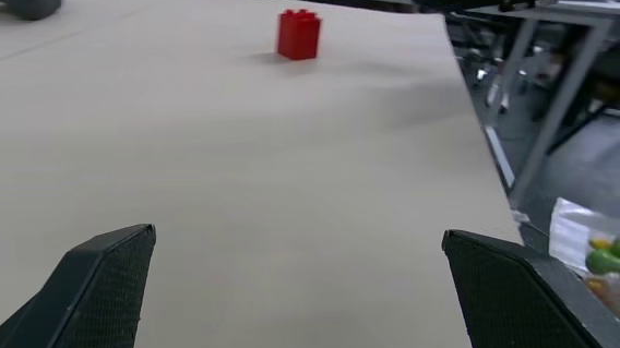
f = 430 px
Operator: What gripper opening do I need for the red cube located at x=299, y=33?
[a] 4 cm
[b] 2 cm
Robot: [a] 4 cm
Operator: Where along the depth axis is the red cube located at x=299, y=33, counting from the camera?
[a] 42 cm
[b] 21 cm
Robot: [a] 42 cm
